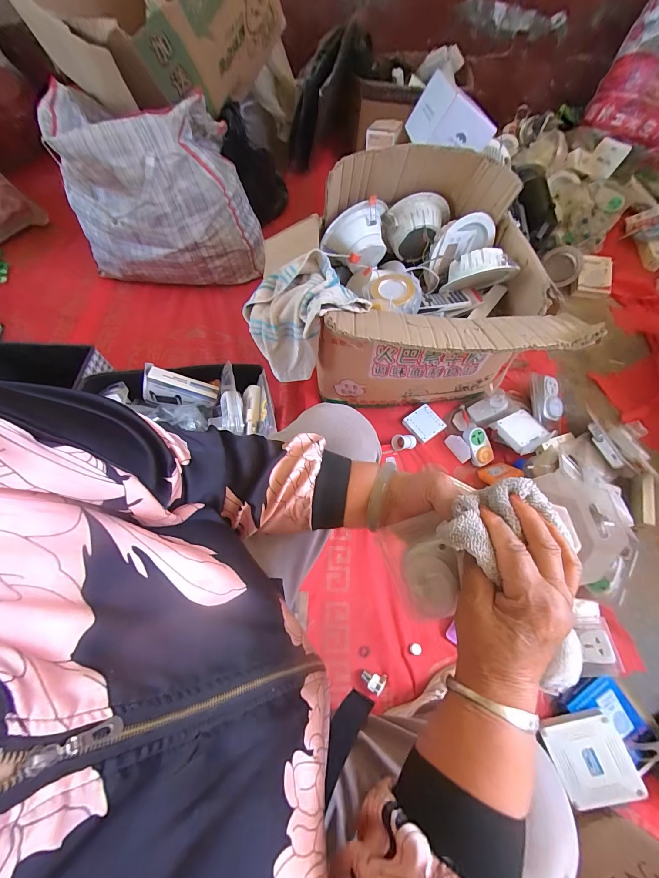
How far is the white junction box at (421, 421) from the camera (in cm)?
93.5
